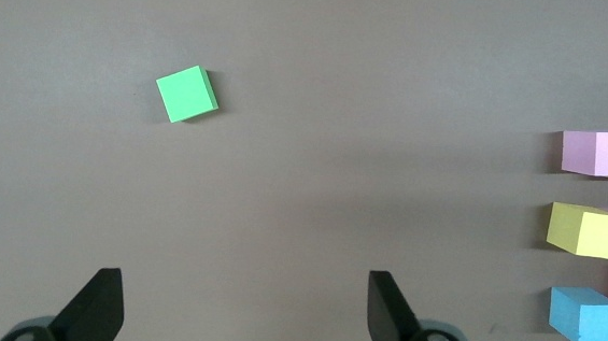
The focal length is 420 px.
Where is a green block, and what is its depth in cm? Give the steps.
Location: (187, 95)
Endpoints: (164, 101), (210, 86)
Apparent size = √((210 − 164)² + (101 − 86)²) = 48 px
Real size ≈ 6.4 cm
Depth = focal length × real size ÷ apparent size = 420 × 6.4 ÷ 48 = 56.0 cm
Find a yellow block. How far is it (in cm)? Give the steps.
Location: (580, 229)
Endpoints: (578, 254), (585, 207)
Apparent size = √((585 − 578)² + (254 − 207)²) = 48 px
Real size ≈ 6.5 cm
Depth = focal length × real size ÷ apparent size = 420 × 6.5 ÷ 48 = 56.9 cm
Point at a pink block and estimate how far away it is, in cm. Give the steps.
Location: (587, 151)
Endpoints: (587, 131), (587, 174)
Apparent size = 174 − 131 = 43 px
Real size ≈ 6.0 cm
Depth = focal length × real size ÷ apparent size = 420 × 6.0 ÷ 43 = 58.6 cm
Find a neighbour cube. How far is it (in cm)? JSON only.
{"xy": [580, 312], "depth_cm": 58.0}
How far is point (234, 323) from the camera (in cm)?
63.6
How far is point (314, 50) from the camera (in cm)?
61.2
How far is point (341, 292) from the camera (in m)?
0.635
